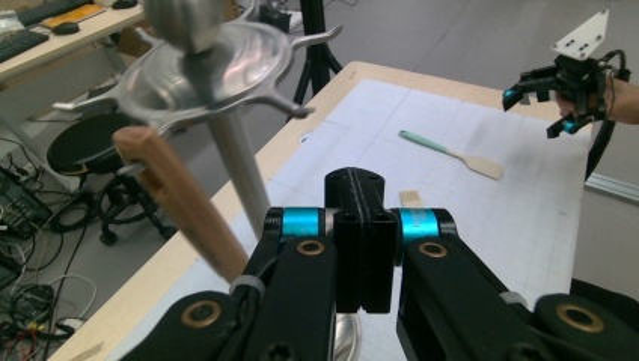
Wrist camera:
* **distance from camera to point [323, 202]:** 23.1 in
* **point [234, 211] observed depth:** 23.4 in
* **closer to viewer point [559, 247] vs point [15, 157]:** Point [559, 247]
* **closest to lens, point [571, 62] or point [44, 77]:** Point [571, 62]
* **point [532, 47] z-depth:** 78.8 in
